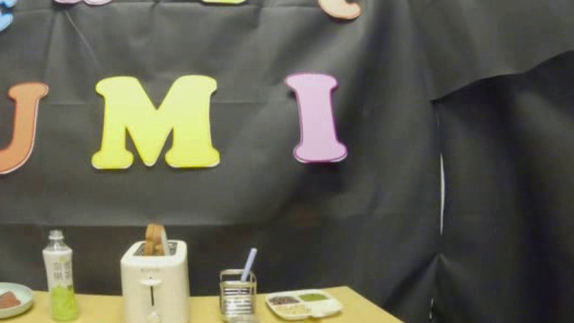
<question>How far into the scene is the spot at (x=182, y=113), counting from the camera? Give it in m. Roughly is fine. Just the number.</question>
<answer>0.89</answer>
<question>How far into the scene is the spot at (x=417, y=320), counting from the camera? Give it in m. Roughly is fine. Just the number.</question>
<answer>0.98</answer>
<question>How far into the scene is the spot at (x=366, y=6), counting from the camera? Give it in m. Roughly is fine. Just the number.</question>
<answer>1.11</answer>
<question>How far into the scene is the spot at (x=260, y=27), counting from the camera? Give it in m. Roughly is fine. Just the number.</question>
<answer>1.02</answer>
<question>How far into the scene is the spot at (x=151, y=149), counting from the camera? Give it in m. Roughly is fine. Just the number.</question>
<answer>0.85</answer>
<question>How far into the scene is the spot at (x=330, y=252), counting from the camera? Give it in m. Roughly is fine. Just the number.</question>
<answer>0.95</answer>
